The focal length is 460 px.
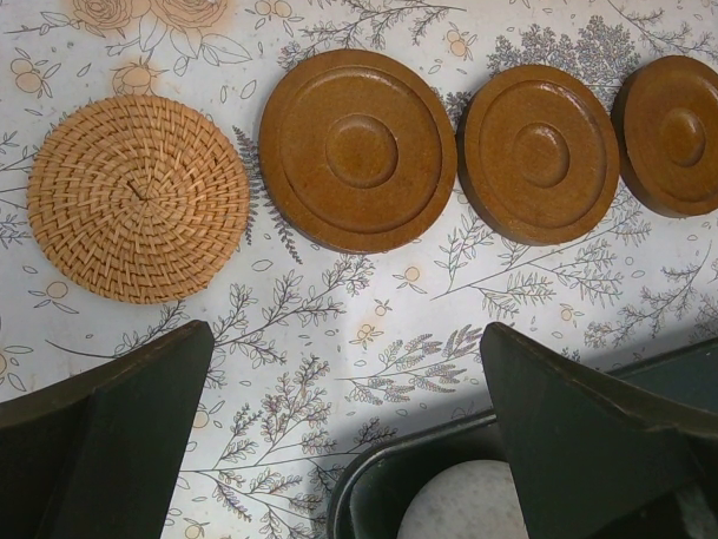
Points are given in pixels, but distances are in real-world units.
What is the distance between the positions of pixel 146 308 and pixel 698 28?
0.413 meters

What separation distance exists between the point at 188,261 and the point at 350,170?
0.096 m

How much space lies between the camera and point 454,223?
0.268 metres

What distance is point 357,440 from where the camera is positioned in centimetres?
24.5

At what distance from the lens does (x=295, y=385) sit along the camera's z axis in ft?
0.779

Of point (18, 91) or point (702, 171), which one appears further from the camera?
point (702, 171)

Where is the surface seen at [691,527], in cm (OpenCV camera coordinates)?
(4.5, 3.5, 6.1)

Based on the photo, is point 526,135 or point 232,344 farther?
point 526,135

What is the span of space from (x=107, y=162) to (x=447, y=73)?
191 millimetres

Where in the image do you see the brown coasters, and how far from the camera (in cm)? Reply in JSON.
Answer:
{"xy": [360, 150], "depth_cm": 24.9}

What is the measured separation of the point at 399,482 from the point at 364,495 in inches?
0.79

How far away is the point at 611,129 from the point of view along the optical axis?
0.288m

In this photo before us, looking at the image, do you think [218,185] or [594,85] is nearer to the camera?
[218,185]

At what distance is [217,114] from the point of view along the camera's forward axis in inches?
9.18

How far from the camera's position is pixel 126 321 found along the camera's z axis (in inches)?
8.52

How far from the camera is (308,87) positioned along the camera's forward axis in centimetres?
23.7

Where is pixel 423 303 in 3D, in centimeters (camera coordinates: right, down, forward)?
(3.7, 1.9, 26.0)

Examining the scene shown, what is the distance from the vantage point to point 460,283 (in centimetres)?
26.7
